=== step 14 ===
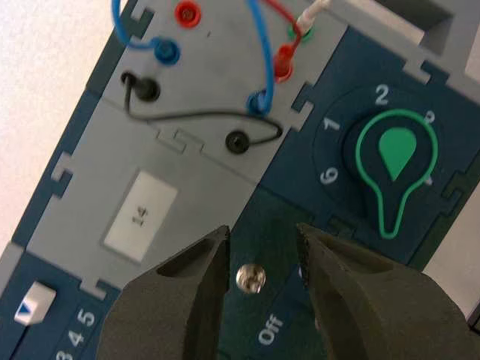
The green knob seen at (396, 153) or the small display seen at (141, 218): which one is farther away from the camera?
the small display
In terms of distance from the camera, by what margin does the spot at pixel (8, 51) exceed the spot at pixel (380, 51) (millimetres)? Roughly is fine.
83 mm
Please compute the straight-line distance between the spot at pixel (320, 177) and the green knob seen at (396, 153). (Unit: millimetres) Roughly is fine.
41 mm
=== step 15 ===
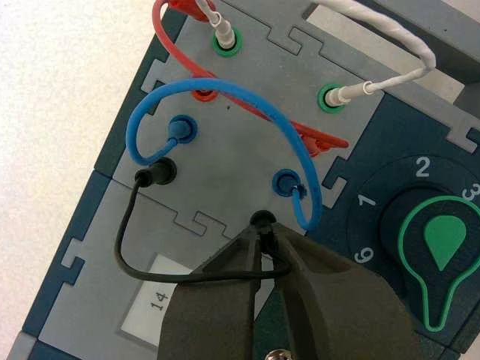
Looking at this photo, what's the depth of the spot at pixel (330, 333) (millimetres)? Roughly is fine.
69 mm
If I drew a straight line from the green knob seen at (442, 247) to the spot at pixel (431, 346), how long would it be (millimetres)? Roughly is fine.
69 mm
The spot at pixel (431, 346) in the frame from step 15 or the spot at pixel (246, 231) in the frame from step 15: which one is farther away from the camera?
the spot at pixel (431, 346) in the frame from step 15
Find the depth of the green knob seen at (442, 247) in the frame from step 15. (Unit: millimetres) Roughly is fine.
144 mm
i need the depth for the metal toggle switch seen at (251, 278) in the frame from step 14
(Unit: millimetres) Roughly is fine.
189 mm
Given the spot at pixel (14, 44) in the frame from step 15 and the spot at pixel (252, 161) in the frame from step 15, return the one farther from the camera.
the spot at pixel (14, 44) in the frame from step 15
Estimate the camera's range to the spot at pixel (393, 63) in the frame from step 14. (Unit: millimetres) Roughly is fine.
177 mm
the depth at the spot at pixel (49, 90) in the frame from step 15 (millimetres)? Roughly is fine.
241 mm
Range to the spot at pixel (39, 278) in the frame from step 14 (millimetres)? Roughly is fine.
190 mm
